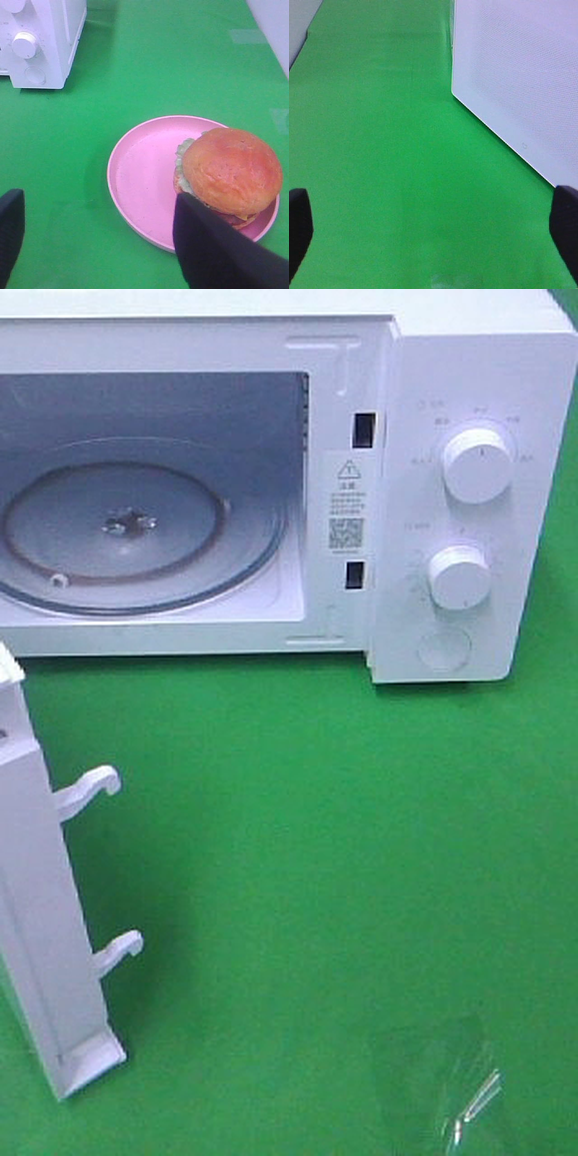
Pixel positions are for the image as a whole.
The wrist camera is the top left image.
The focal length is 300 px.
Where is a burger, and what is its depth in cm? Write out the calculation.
Location: (231, 171)
Edges: (182, 143), (274, 199)
Apparent span = √((274 - 182)² + (199 - 143)²) = 108 px
Actual span ≈ 11.6 cm
Depth = focal length · actual span / apparent span = 300 · 11.6 / 108 = 32.2 cm
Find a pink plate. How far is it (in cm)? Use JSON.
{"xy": [141, 174], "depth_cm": 41.2}
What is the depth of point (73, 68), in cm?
58.7
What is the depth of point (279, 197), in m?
0.384
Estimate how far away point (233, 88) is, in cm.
52.8
